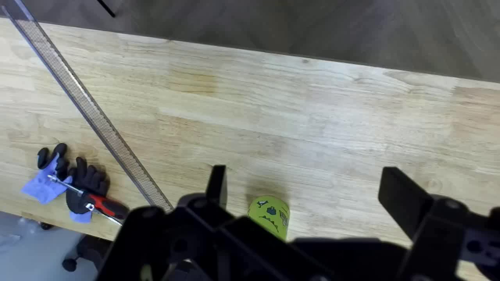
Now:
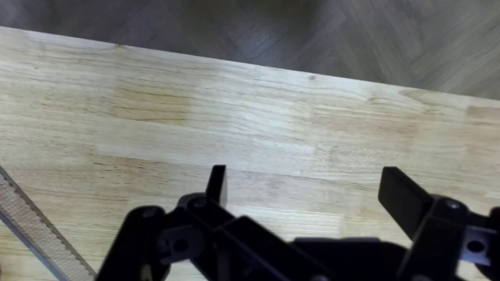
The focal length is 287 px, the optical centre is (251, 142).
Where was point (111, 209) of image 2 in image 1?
[169, 150]
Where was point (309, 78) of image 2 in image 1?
[303, 61]
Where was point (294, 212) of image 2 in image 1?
[294, 166]
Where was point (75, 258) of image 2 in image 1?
[149, 180]
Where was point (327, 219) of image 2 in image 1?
[321, 175]
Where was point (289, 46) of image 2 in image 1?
[352, 12]
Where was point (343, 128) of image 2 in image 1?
[333, 103]
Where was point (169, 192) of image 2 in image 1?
[204, 142]
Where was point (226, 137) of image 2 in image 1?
[241, 106]
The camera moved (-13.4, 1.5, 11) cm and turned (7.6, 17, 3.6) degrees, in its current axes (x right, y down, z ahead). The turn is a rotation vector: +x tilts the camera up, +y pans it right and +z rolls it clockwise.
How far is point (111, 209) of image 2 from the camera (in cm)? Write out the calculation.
In image 1: (169, 150)
Lens distortion: small
Without the rotation = (169, 150) rotated by (-7.6, -17, -3.6) degrees = (65, 202)
Parallax in x = 65 - 111 = -46 px
Pixels from centre = 65 - 251 = -186 px
Depth = (focal length * move right - pixels from centre * move ahead) / parallax = (287 * (-13.4) - (-186) * 11) / (-46) = (-3845.8 - (-2046)) / (-46) = -1799.8 / (-46) = 39.1 cm
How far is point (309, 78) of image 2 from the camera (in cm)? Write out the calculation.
In image 1: (303, 61)
Lens distortion: small
Without the rotation = (303, 61) rotated by (-7.6, -17, -3.6) degrees = (213, 101)
Parallax in x = 213 - 309 = -96 px
Pixels from centre = 213 - 251 = -38 px
Depth = (focal length * move right - pixels from centre * move ahead) / parallax = (287 * (-13.4) - (-38) * 11) / (-96) = (-3845.8 - (-418)) / (-96) = -3427.8 / (-96) = 35.7 cm
